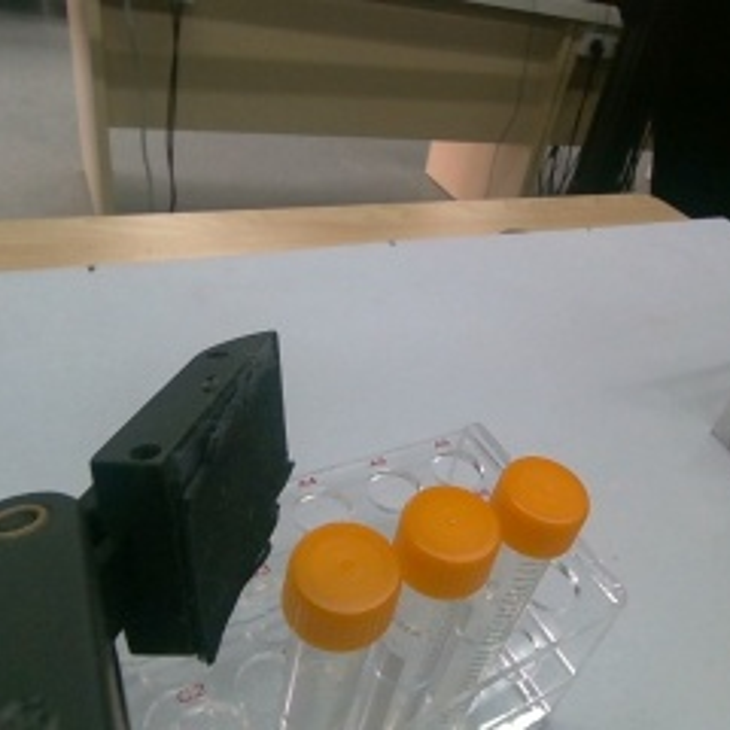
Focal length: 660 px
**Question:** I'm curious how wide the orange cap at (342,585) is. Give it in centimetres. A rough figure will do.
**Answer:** 2

